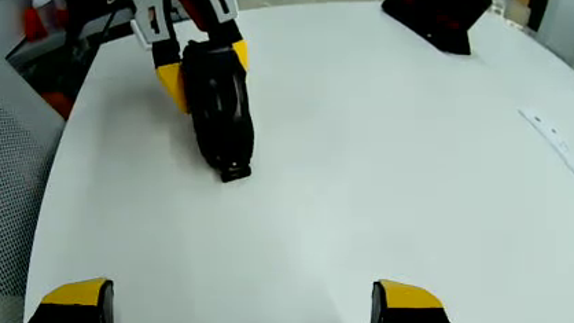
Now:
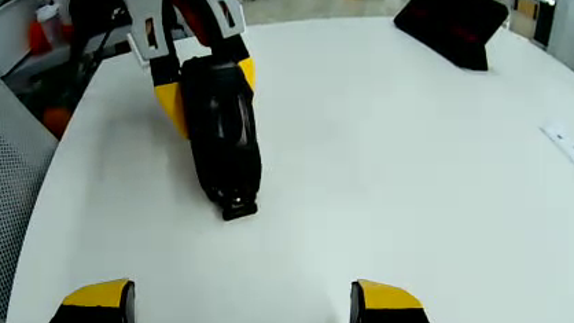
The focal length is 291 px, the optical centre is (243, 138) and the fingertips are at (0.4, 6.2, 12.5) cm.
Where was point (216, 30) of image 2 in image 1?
[212, 17]
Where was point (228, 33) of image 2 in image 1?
[223, 19]
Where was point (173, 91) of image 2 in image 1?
[175, 71]
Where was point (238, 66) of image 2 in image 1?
[232, 49]
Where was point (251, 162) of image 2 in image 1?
[246, 132]
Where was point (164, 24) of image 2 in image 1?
[164, 11]
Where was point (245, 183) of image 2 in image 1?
[240, 150]
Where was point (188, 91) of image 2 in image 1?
[188, 72]
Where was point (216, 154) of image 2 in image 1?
[214, 126]
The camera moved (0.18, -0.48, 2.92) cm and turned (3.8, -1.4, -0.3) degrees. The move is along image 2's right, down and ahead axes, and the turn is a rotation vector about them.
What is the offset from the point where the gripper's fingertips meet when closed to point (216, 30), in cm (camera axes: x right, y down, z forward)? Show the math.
Same point in image 1: (212, 17)
Lens distortion: too large to triangulate
Estimated depth ≈ 23.6 cm
Right of the camera ≈ -2.3 cm
Down from the camera ≈ -9.2 cm
Offset = (right, down, depth) - fingertips = (-2.3, -9.2, 23.6) - (0.4, 6.2, 12.5) = (-2.7, -15.4, 11.1) cm
Between the fingers? no
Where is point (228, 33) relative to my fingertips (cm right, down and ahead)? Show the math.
Same point in image 1: (223, 19)
Lens distortion: small
Without the rotation = (223, 19) rotated by (-3.8, 1.4, 0.3) degrees = (231, 41)
Shift in y = 41 - 33 = 8 px, too small to triangulate
Estimated depth ≈ 23.5 cm
Right of the camera ≈ -1.3 cm
Down from the camera ≈ -8.8 cm
Offset = (right, down, depth) - fingertips = (-1.3, -8.8, 23.5) - (0.4, 6.2, 12.5) = (-1.7, -15.0, 11.0) cm
Between the fingers? no
